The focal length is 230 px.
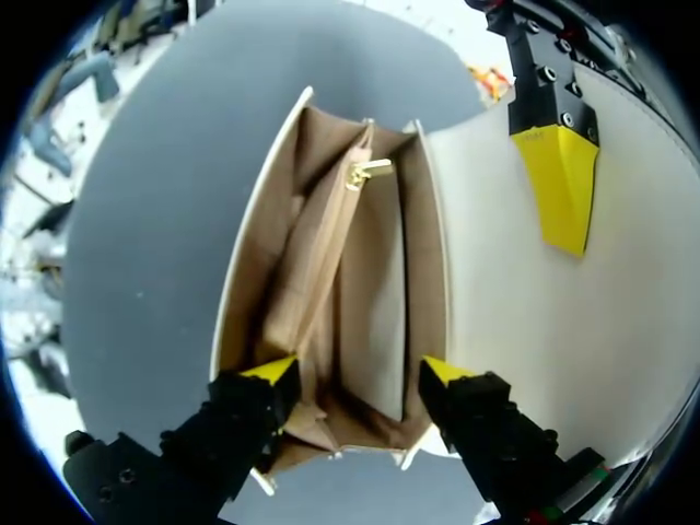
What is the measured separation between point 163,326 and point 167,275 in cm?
4.4

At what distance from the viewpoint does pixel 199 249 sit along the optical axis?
0.160 metres

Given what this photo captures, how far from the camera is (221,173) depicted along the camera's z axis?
172 millimetres

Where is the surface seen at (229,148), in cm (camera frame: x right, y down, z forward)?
(-12.7, -12.0, 17.6)

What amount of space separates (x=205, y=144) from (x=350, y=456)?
0.352m

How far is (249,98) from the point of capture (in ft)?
0.614

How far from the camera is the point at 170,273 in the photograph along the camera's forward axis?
0.146 metres

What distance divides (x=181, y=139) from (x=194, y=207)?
0.282 ft

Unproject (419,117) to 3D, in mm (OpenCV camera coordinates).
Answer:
(91, -236, 291)

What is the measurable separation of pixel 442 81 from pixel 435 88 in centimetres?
6.1

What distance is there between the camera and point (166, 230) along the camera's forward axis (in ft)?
0.482

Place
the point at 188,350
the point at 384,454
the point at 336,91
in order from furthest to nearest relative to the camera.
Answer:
the point at 336,91, the point at 384,454, the point at 188,350

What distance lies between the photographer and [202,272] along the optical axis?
0.159m

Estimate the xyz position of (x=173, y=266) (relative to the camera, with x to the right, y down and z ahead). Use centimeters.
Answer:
(-15.6, -0.5, 14.8)

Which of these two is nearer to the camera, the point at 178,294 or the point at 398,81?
the point at 178,294

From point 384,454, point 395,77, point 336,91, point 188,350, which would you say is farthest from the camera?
point 395,77

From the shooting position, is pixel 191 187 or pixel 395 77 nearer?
pixel 191 187

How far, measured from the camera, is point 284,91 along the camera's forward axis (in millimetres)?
206

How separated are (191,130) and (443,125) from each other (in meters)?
0.362

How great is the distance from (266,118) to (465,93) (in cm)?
47.4

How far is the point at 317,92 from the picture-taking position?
22.4 centimetres

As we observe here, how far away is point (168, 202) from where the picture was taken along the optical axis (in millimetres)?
148

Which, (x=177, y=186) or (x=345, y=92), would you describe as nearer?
(x=177, y=186)
